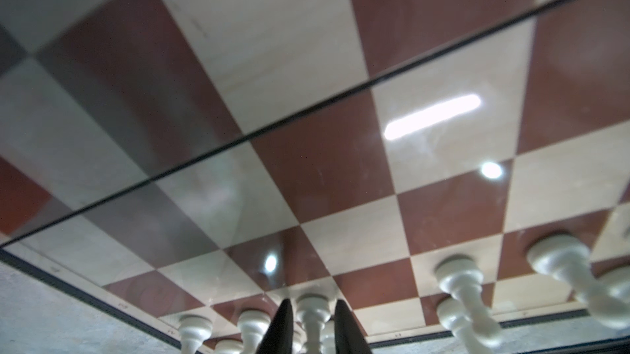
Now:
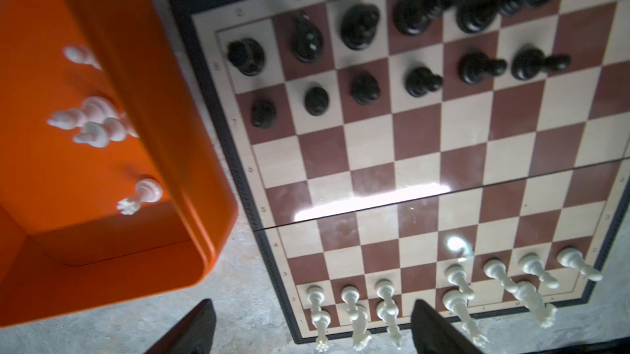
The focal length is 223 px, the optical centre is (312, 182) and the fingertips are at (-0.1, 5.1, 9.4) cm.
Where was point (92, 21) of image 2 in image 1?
out of view
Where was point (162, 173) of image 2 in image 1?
out of view
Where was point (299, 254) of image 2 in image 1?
[118, 278]
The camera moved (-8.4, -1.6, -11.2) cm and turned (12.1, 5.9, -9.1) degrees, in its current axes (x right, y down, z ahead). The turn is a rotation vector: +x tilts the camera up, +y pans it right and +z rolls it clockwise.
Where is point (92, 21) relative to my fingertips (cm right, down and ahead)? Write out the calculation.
Match in image 1: out of view, so can't triangulate
Depth by eye ≈ 8.8 cm
Right of the camera ≈ -8.7 cm
Down from the camera ≈ -5.9 cm
Offset = (right, down, depth) - fingertips = (-8.7, -5.9, 8.8) - (-0.1, 5.1, 9.4) = (-8.6, -11.0, -0.6) cm
Between the fingers? no
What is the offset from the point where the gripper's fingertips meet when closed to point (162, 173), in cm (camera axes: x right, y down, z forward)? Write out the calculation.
Match in image 1: out of view, so can't triangulate
Depth by eye ≈ 11.0 cm
Right of the camera = (x - centre x) · depth / focal length = (162 - 312) · 11.0 / 223 = -7.4 cm
Down from the camera = (y - centre y) · depth / focal length = (173 - 182) · 11.0 / 223 = -0.4 cm
Offset = (right, down, depth) - fingertips = (-7.4, -0.4, 11.0) - (-0.1, 5.1, 9.4) = (-7.3, -5.5, 1.6) cm
Between the fingers? no
